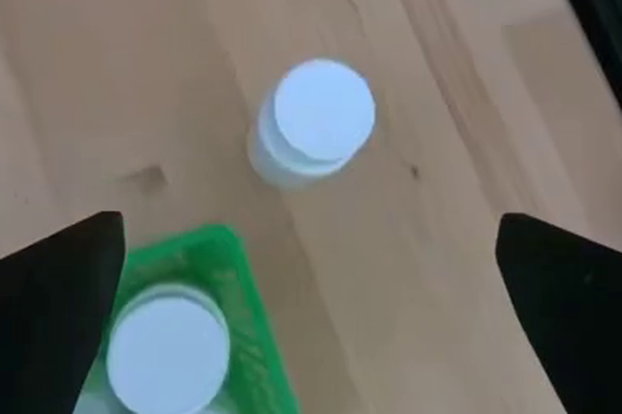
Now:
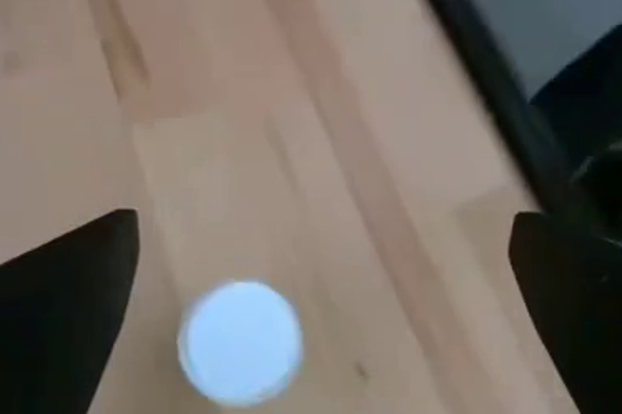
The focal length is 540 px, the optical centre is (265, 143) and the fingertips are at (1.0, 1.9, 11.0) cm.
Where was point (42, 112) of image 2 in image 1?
out of view
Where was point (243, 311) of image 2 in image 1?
[326, 83]
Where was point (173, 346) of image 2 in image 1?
[240, 142]
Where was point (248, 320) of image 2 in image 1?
[332, 89]
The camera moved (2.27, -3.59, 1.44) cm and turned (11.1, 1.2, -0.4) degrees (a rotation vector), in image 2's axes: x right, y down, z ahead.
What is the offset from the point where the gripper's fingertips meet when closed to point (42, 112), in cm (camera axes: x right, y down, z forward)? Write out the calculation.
Match in image 1: out of view, so can't triangulate
Estimated depth: about 25.5 cm
Right of the camera = (x - centre x) * depth / focal length = (42 - 265) * 25.5 / 540 = -10.5 cm
Down from the camera = (y - centre y) * depth / focal length = (112 - 143) * 25.5 / 540 = -1.5 cm
Offset = (right, down, depth) - fingertips = (-10.5, -1.5, 25.5) - (1.0, 1.9, 11.0) = (-11.5, -3.4, 14.5) cm
Between the fingers? no
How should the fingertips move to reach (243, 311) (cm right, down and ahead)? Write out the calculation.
Match in image 1: (326, 83)
Lens distortion: small
Corrected for the turn = (326, 83) rotated by (-11.1, -1.2, 0.4) degrees = (314, 188)
Parallax in y = 188 - 311 = -123 px
Pixels from centre = 188 - 143 = 45 px
Depth = (focal length * move down - pixels from centre * move ahead) / parallax = (540 * (-3.59) - 45 * 1.44) / (-123) = (-1938.6 - 64.8) / (-123) = -2003.4 / (-123) = 16.3 cm
Right of the camera = (x - centre x) * depth / focal length = (243 - 265) * 16.3 / 540 = -0.7 cm
Down from the camera = (y - centre y) * depth / focal length = (311 - 143) * 16.3 / 540 = 5.1 cm
Offset = (right, down, depth) - fingertips = (-0.7, 5.1, 16.3) - (1.0, 1.9, 11.0) = (-1.7, 3.2, 5.3) cm
Between the fingers? no
